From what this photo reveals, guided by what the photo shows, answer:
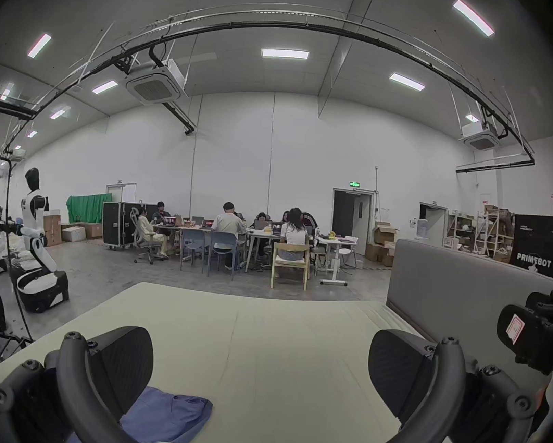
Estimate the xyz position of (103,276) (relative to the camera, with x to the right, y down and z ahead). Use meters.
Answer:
(-2.777, 0.831, 2.210)

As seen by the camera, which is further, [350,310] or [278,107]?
[278,107]

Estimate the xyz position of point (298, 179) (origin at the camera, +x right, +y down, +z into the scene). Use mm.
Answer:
(676, -1296, 5962)

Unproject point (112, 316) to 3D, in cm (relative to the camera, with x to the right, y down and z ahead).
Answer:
(-91.5, 52.0, 73.2)

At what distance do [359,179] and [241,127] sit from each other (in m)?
4.180

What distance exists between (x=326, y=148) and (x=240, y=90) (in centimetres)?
354.7

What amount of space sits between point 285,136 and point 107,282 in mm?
5984

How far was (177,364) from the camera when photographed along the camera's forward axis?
55.4 cm

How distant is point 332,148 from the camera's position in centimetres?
597.6

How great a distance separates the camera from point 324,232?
19.788 feet

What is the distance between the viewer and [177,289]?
1.296 metres

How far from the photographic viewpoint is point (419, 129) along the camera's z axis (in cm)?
606.3

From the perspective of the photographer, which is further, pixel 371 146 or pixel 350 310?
pixel 371 146

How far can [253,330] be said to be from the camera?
903mm

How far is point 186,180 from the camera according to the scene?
583.9 centimetres

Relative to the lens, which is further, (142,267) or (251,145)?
(251,145)

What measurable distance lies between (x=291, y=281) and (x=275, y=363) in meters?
2.653

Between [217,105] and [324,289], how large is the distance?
650.1 centimetres

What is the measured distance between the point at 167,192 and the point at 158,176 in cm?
73.1

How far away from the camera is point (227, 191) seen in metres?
5.896

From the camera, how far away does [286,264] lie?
2.878 metres

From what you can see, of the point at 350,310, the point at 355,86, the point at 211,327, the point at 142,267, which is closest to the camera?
the point at 211,327

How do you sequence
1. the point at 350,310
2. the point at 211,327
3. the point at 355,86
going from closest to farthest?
the point at 211,327
the point at 350,310
the point at 355,86
